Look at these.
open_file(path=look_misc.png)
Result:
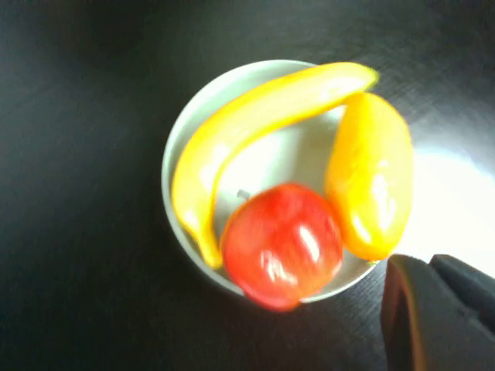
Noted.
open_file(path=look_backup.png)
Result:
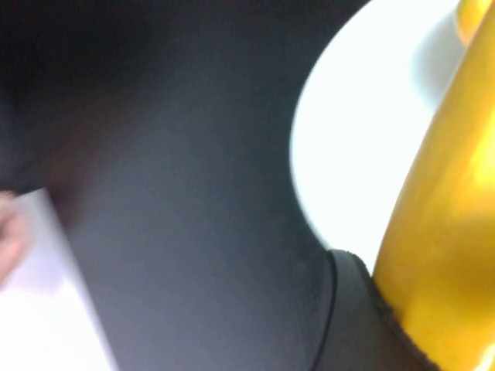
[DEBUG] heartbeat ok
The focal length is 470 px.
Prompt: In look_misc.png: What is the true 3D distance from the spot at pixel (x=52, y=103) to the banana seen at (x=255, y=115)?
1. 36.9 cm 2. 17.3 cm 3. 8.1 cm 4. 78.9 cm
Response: 2

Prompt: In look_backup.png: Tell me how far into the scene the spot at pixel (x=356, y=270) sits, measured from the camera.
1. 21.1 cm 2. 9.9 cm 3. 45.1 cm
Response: 2

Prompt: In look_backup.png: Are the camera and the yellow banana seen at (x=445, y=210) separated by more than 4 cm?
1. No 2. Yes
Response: 2

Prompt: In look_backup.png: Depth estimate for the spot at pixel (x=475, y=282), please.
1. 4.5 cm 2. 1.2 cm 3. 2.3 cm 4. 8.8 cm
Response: 4

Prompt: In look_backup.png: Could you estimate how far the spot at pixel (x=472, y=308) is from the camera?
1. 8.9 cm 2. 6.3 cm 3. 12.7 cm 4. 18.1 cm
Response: 1

